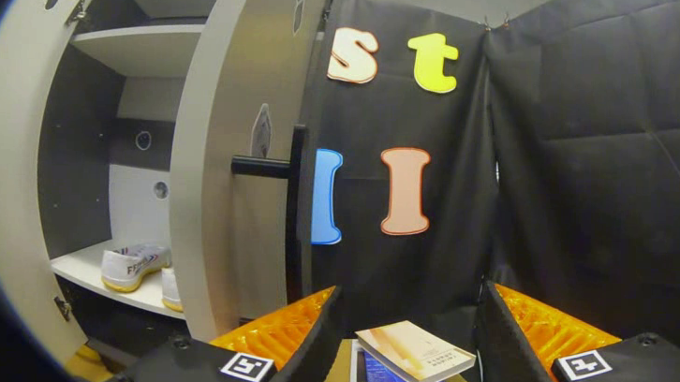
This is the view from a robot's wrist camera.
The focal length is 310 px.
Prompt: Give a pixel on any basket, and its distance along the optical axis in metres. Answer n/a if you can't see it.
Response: n/a

Prompt: Camera-to-books located at (411, 358) range? (in metres) Answer in a sentence. Answer n/a if you can't see it.
Response: The distance from the camera to the books located at (411, 358) is 0.62 metres.

Prompt: what is distance of pixel (453, 211) to the camera
(in metres) Tell me briefly.
Response: The depth of pixel (453, 211) is 0.95 metres.

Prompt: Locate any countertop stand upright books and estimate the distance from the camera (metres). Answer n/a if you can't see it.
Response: n/a

